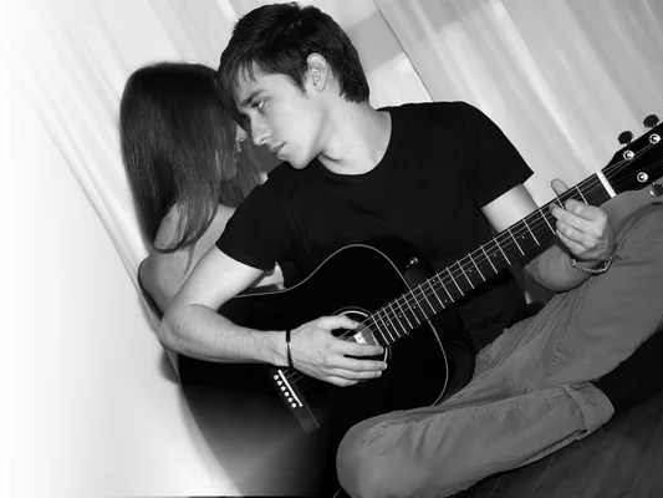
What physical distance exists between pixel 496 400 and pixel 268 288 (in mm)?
652

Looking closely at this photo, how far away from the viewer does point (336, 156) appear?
5.86 feet

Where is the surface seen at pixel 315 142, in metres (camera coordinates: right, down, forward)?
(-0.04, -0.25, 1.74)

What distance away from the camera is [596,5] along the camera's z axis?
261 centimetres

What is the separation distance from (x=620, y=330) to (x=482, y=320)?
33 centimetres

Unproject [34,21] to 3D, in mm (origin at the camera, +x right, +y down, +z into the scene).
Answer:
(-1024, -782, 2527)

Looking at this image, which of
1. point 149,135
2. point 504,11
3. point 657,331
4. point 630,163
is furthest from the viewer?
point 504,11

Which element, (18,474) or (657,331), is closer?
(657,331)

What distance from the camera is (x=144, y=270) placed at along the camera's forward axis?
2.47 m

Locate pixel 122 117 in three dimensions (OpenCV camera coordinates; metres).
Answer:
(-0.68, -0.42, 2.38)

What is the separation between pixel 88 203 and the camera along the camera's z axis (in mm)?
2672

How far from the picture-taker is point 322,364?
5.40 ft

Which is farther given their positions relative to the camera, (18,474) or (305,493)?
(18,474)

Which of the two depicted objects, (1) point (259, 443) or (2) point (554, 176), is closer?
(1) point (259, 443)

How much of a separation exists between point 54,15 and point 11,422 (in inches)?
54.2

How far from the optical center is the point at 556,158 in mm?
2653

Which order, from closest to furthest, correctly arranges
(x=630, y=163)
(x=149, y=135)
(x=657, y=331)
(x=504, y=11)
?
(x=630, y=163) < (x=657, y=331) < (x=149, y=135) < (x=504, y=11)

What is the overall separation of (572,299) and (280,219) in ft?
2.36

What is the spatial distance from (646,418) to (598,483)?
248 mm

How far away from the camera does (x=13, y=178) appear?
2512 mm

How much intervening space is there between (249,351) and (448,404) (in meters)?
0.47

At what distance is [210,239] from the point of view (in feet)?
7.41

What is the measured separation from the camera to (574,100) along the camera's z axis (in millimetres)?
2639
